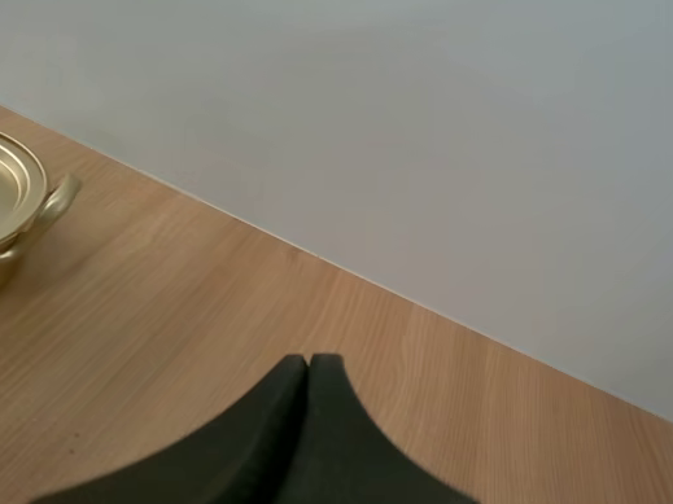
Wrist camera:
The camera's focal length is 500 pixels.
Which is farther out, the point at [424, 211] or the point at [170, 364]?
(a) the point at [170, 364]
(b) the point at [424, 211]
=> (b)
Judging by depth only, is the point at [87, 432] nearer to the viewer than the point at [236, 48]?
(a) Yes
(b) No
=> (a)
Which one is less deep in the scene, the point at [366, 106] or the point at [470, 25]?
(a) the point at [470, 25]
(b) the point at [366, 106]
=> (a)
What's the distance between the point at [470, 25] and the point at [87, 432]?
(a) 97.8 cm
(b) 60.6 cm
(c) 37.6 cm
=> (c)
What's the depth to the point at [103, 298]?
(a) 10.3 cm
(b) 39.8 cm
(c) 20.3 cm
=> (b)
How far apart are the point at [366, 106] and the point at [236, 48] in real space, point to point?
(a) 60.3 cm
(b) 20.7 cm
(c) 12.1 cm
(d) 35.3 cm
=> (c)
